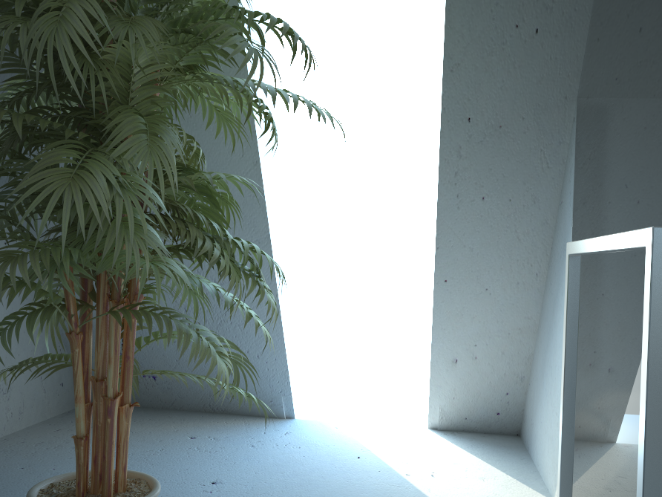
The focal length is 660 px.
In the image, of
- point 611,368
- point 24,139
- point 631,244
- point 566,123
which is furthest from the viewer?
point 566,123

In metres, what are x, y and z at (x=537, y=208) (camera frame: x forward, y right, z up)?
(2.42, 0.76, 0.15)

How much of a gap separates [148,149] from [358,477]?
5.41ft

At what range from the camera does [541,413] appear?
2576 mm

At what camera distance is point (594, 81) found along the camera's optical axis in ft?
6.35

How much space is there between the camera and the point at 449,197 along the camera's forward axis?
2452 millimetres

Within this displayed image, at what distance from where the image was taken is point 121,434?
149 centimetres

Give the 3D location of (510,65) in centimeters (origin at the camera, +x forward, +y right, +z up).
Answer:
(214, 58, 59)

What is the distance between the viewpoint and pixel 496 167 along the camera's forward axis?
7.71ft

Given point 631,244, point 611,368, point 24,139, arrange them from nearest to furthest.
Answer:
point 631,244
point 24,139
point 611,368

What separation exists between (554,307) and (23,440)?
86.9 inches

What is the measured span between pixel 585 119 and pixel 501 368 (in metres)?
1.28

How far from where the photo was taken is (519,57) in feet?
6.95

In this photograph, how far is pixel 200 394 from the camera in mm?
3302

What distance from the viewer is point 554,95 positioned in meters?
2.17

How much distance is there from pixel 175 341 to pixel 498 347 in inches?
58.4

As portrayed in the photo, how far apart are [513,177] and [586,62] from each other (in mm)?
471

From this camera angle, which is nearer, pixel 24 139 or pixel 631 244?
pixel 631 244

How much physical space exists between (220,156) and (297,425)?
1407 mm

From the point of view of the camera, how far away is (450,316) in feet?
9.11

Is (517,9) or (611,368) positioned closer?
(611,368)

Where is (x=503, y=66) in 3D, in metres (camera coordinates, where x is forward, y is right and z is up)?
(2.14, 0.56, 0.59)
